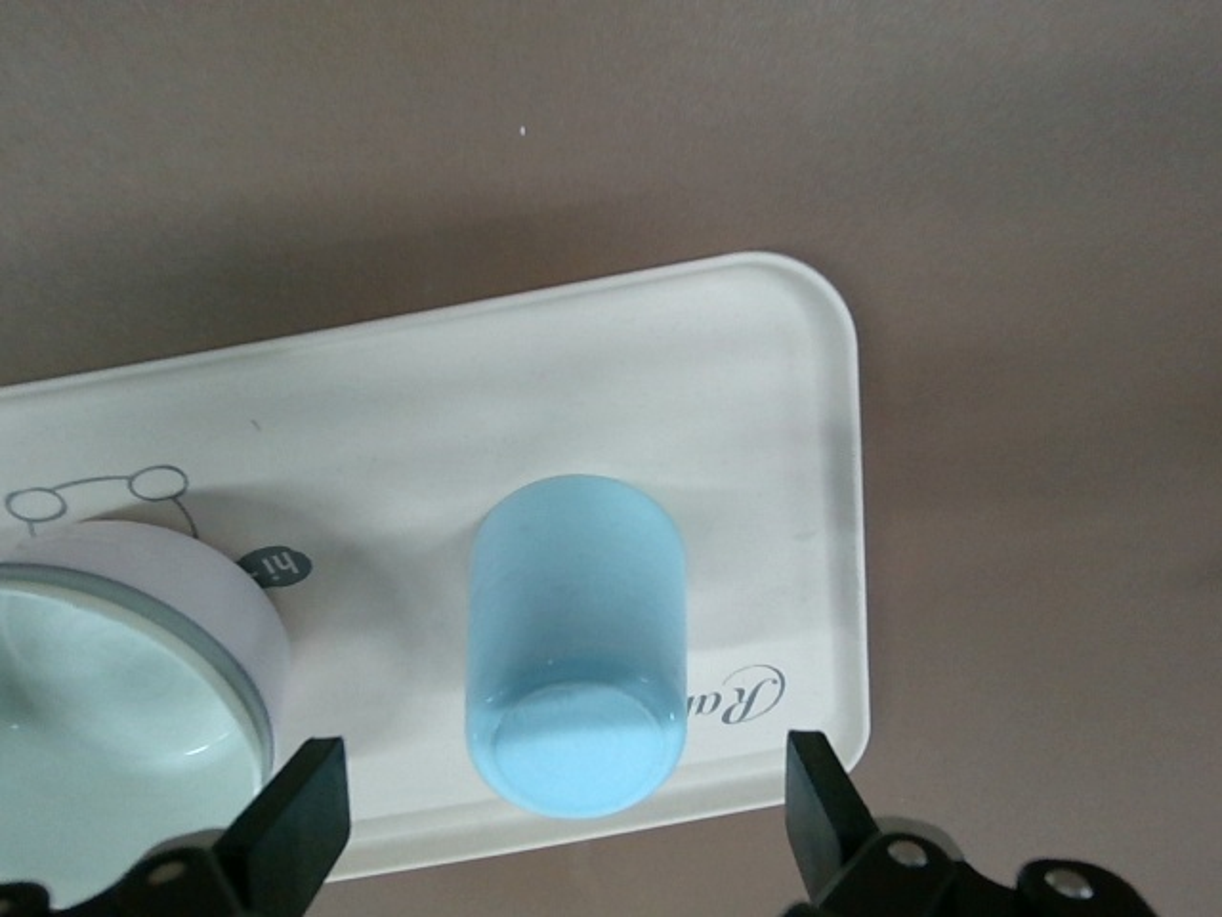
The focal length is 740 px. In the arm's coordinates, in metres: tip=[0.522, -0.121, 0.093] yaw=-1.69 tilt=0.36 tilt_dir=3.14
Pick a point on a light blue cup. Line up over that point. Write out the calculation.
Light blue cup: pixel (579, 591)
Going straight down, the gripper lands at: (570, 710)
Error right in the image ≈ 0.003 m
Error up in the image ≈ 0.012 m
Image right, in the arm's axes = (cos(yaw), sin(yaw)) = (cos(-1.69), sin(-1.69)) = (-0.119, -0.993)
Image up, in the arm's axes = (-sin(yaw), cos(yaw)) = (0.993, -0.119)
Move = error right * image right + error up * image up = 0.003 * (-0.119, -0.993) + 0.012 * (0.993, -0.119) = (0.012, -0.004) m
Goal = tip + move = (0.522, -0.121) + (0.012, -0.004) = (0.534, -0.125) m
Length of the move = sqrt(0.012^2 + (-0.004)^2) = 0.013 m
Lined up before moving (within 0.02 m)? 0.013 < 0.02, so yes
